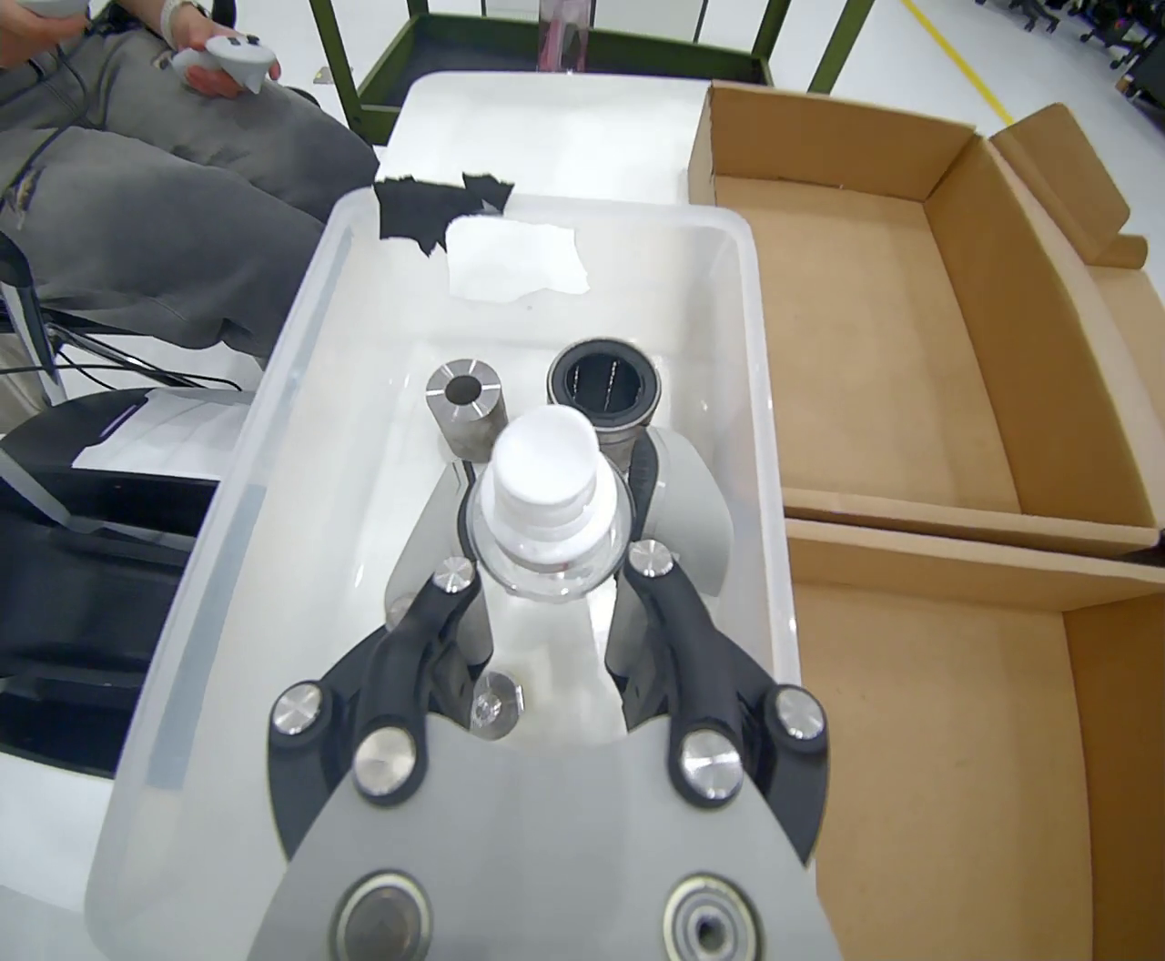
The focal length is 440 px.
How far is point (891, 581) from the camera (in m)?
0.206
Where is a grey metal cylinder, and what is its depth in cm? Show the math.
Position in the image: (467, 405)
Endpoints: (435, 420), (503, 403)
Apparent size = √((503 − 435)² + (420 − 403)²) = 70 px
Physical size ≈ 3.4 cm
Depth = focal length × physical size ÷ apparent size = 440 × 3.4 ÷ 70 = 21.4 cm
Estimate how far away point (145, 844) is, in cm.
11.1
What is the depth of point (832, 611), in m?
0.223
